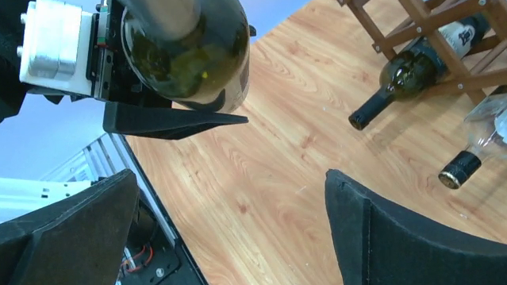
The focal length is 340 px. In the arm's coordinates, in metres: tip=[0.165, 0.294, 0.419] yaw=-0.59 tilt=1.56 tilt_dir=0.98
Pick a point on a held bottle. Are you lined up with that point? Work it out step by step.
Held bottle: at (180, 32)
Going straight down, the gripper lands: below the picture
Gap right in the picture ≈ -0.014 m
Gap up in the picture ≈ 0.060 m
Picture right, in the arm's axes = (cos(yaw), sin(yaw)) = (cos(-0.59), sin(-0.59)) = (0.831, -0.556)
Picture up, in the arm's axes = (-sin(yaw), cos(yaw)) = (0.556, 0.831)
Move = gap right * picture right + gap up * picture up = -0.014 * (0.831, -0.556) + 0.060 * (0.556, 0.831) = (0.022, 0.058) m
New position = tip + move = (0.165, 0.294) + (0.022, 0.058) = (0.187, 0.352) m
Distance to move = sqrt(0.022^2 + 0.058^2) = 0.062 m
Lined up (within 0.02 m)? 0.062 >= 0.02, so no
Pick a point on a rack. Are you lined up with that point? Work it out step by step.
Rack: at (482, 9)
Going straight down, the gripper lands: below the picture
Gap right in the picture ≈ 0.245 m
Gap up in the picture ≈ 0.283 m
Picture right, in the arm's axes = (cos(yaw), sin(yaw)) = (cos(-0.59), sin(-0.59)) = (0.831, -0.556)
Picture up, in the arm's axes = (-sin(yaw), cos(yaw)) = (0.556, 0.831)
Move = gap right * picture right + gap up * picture up = 0.245 * (0.831, -0.556) + 0.283 * (0.556, 0.831) = (0.361, 0.099) m
New position = tip + move = (0.165, 0.294) + (0.361, 0.099) = (0.526, 0.393) m
Distance to move = sqrt(0.361^2 + 0.099^2) = 0.374 m
Lined up (within 0.02 m)? 0.374 >= 0.02, so no
